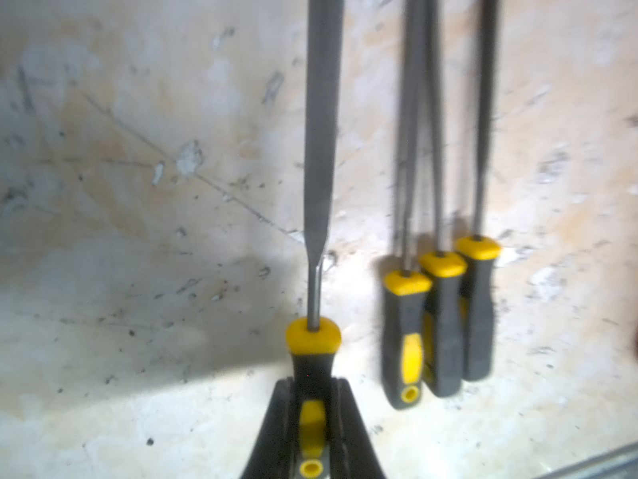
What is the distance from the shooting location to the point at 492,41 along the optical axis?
0.095 metres

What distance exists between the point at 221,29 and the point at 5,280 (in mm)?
97

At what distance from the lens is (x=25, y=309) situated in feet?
0.280

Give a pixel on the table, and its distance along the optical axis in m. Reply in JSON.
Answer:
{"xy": [112, 208], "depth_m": 0.083}

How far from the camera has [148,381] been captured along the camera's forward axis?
0.101 meters

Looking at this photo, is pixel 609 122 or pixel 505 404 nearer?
pixel 609 122

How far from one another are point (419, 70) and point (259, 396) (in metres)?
0.133

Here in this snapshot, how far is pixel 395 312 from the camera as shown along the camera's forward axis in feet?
0.341

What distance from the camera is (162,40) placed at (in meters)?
0.075

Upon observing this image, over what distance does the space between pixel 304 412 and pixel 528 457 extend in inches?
7.80

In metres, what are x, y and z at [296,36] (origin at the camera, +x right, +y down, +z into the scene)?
(-0.007, -0.058, 0.082)

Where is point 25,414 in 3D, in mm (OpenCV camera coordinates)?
(-105, 59, 95)

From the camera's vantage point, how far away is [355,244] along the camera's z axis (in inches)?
4.10

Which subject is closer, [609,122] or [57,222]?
[57,222]

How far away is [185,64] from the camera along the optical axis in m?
0.077

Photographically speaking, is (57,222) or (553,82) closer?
(57,222)

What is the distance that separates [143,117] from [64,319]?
0.069 m

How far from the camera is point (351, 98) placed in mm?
90
